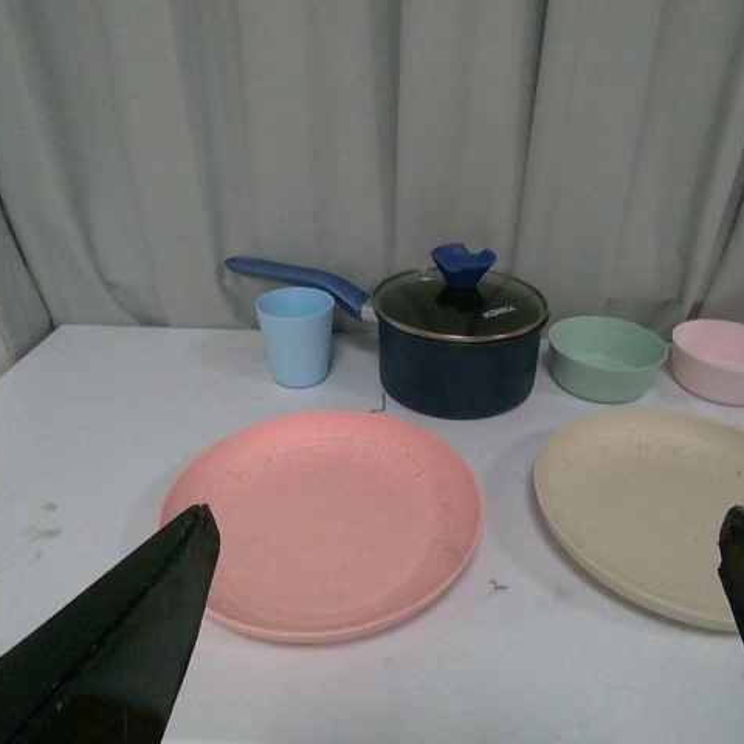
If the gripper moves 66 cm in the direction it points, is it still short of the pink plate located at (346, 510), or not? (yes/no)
No.

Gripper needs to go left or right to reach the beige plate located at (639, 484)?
Right, no doubt.

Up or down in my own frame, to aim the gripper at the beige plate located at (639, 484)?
In the gripper's frame, the vertical direction toward the beige plate located at (639, 484) is down.

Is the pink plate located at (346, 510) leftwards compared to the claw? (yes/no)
Yes.

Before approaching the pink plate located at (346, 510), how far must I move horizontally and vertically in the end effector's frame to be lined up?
Aligning the claw with the pink plate located at (346, 510) in gripper coordinates takes 4.9 cm to the left and 24.9 cm down.

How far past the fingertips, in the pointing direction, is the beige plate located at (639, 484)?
The beige plate located at (639, 484) is 31.1 cm ahead.

